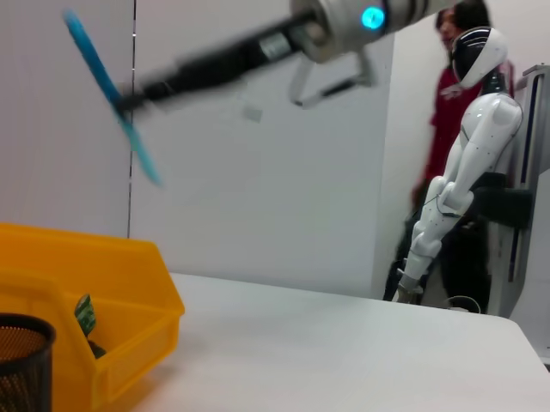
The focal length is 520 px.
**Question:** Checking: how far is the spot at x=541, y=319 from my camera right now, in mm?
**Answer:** 1866 millimeters

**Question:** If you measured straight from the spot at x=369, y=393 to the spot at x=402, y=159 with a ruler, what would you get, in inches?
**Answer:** 87.5 inches

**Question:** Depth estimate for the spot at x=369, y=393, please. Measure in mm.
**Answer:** 483 millimeters

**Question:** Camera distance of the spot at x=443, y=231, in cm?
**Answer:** 185.2 centimeters

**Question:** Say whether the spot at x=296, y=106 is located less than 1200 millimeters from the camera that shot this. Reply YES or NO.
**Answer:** YES

